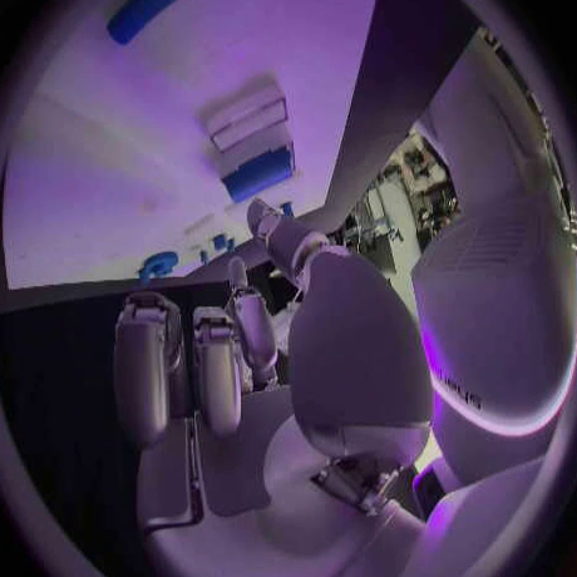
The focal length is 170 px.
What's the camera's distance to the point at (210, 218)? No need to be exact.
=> Roughly 0.22 m.
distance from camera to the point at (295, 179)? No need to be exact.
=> Roughly 0.22 m.
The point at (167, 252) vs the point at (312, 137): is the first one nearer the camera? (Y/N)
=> N.
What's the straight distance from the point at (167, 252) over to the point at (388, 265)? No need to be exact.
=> Roughly 1.61 m.
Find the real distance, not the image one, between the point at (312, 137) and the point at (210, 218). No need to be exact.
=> Roughly 0.16 m.
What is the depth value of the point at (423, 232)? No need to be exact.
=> Roughly 2.17 m.
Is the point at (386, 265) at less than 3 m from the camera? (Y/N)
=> Y.
